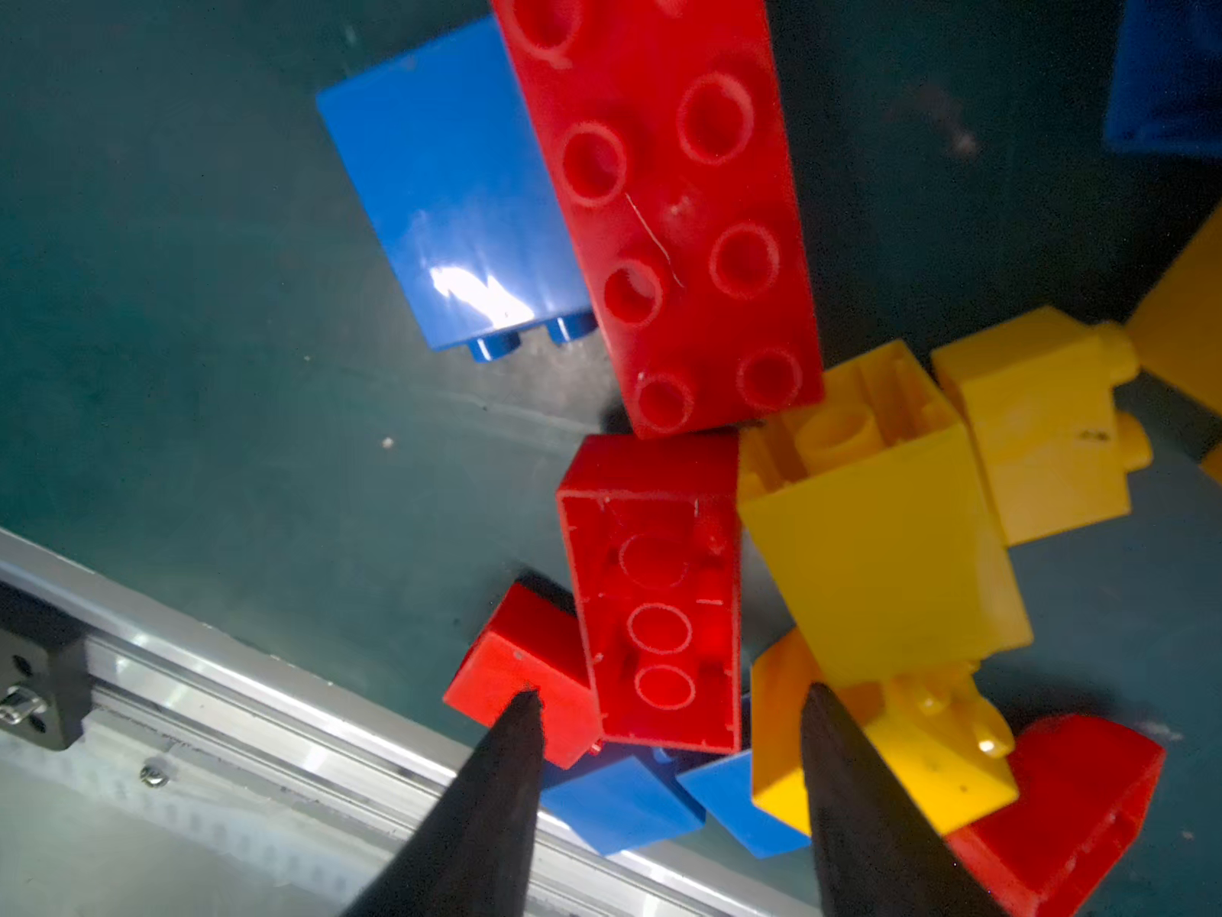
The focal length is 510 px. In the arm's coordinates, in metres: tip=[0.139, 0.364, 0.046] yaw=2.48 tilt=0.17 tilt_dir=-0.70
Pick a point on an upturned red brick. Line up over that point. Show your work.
Upturned red brick: at (654, 594)
Where the gripper would land: (662, 668)
Offset right in the image ≈ -0.002 m
Offset up in the image ≈ 0.017 m
Image right, in the arm's axes = (cos(yaw), sin(yaw)) = (cos(2.48), sin(2.48)) = (-0.789, 0.614)
Image up, in the arm's axes = (-sin(yaw), cos(yaw)) = (-0.614, -0.789)
Move = offset right × image right + offset up × image up = -0.002 × (-0.789, 0.614) + 0.017 × (-0.614, -0.789) = (-0.009, -0.015) m
Goal = tip + move = (0.139, 0.364) + (-0.009, -0.015) = (0.130, 0.349) m
Length of the move = √((-0.009)² + (-0.015)²) = 0.017 m
Lined up already (within 0.02 m)? 0.017 < 0.02, so yes
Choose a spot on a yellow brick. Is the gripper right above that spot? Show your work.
Yellow brick: at (876, 539)
Where the gripper would land: (662, 668)
Offset right in the image ≈ 0.033 m
Offset up in the image ≈ 0.039 m
Image right, in the arm's axes = (cos(yaw), sin(yaw)) = (cos(2.48), sin(2.48)) = (-0.789, 0.614)
Image up, in the arm's axes = (-sin(yaw), cos(yaw)) = (-0.614, -0.789)
Move = offset right × image right + offset up × image up = 0.033 × (-0.789, 0.614) + 0.039 × (-0.614, -0.789) = (-0.050, -0.011) m
Goal = tip + move = (0.139, 0.364) + (-0.050, -0.011) = (0.089, 0.353) m
Length of the move = √((-0.050)² + (-0.011)²) = 0.051 m
Lined up (within 0.02 m)? 0.051 ≥ 0.02, so no
